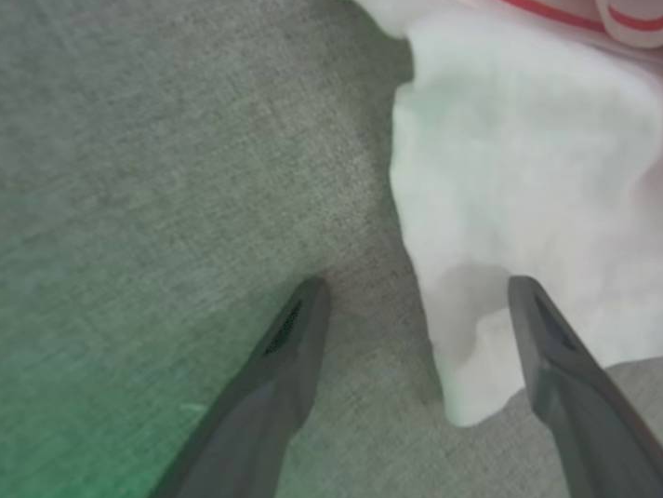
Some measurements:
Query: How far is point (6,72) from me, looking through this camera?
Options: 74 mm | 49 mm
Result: 74 mm
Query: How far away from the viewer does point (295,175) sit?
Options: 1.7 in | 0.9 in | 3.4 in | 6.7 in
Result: 3.4 in
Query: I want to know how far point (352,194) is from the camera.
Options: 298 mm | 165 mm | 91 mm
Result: 91 mm
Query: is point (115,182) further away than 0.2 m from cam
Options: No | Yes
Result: No
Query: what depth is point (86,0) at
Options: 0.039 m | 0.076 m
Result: 0.076 m
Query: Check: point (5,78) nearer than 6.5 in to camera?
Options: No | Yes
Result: Yes
